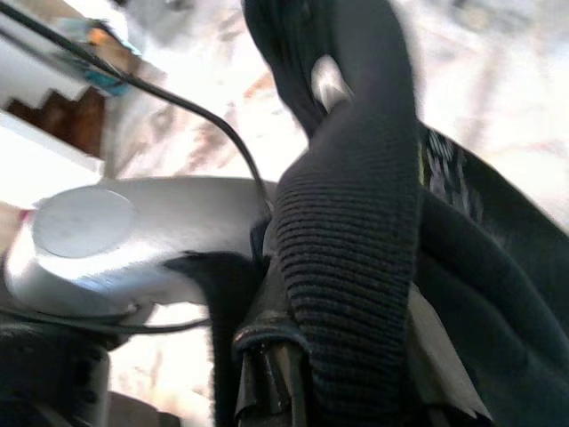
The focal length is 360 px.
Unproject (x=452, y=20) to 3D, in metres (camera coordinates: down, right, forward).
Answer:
(-0.517, 0.460, 0.954)

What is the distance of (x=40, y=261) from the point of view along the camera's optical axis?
7.83 inches

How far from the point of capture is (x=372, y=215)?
0.06 m

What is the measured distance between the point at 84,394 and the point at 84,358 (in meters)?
0.02

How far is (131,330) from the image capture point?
232 mm

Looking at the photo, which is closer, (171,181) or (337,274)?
(337,274)

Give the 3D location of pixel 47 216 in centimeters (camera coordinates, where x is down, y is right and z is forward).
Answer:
(0.3, -14.1, 21.0)

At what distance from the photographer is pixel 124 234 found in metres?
0.20

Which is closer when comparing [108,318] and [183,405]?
[108,318]

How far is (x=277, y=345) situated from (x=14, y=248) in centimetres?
22.7

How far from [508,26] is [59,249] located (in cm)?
103.9

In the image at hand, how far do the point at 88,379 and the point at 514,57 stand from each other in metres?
1.00

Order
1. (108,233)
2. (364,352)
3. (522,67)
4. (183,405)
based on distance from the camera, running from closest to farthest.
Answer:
(364,352) → (108,233) → (522,67) → (183,405)

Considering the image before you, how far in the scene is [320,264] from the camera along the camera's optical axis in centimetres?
6.0

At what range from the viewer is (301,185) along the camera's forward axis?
0.07m

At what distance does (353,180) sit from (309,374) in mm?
36

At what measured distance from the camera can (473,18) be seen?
914 mm

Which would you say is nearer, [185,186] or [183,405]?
[185,186]

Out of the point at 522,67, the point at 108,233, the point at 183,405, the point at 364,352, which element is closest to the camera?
the point at 364,352

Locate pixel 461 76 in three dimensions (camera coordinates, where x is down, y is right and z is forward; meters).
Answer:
(-0.336, 0.443, 0.873)

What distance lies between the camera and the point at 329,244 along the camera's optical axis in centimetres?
6.1

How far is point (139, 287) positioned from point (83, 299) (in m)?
0.04

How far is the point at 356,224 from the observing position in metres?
0.06
